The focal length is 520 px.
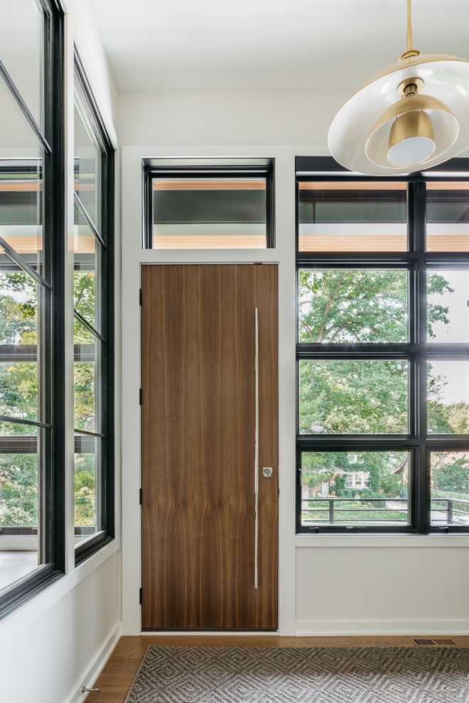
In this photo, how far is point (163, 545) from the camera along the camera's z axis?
115 inches

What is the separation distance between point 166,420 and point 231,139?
1662 millimetres

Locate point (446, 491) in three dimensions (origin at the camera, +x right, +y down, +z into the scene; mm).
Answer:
(1233, 816, 3045)

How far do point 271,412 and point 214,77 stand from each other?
1894 mm

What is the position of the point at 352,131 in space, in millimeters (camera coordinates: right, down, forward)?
(344, -644, 1534)

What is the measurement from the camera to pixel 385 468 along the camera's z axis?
3.04 meters

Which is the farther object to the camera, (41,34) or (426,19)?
(426,19)

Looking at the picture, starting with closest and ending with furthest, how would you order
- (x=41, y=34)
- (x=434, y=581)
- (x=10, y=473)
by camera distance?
1. (x=10, y=473)
2. (x=41, y=34)
3. (x=434, y=581)

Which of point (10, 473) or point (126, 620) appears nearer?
point (10, 473)

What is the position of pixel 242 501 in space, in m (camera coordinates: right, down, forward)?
(0.05, 0.84, 2.92)

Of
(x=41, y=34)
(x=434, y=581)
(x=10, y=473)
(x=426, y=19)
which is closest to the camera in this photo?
(x=10, y=473)

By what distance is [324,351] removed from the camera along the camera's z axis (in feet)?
9.98

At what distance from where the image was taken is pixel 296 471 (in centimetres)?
301

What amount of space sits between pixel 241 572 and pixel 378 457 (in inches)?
39.9

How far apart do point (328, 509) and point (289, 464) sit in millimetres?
373

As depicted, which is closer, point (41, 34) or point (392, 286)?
point (41, 34)

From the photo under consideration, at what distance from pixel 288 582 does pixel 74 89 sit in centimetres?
268

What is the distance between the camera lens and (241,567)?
2906 mm

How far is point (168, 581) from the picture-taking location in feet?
9.57

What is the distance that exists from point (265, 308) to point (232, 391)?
0.51m

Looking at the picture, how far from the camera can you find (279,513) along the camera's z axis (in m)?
2.92

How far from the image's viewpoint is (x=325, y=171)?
3.05m

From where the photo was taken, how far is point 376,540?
2.93m
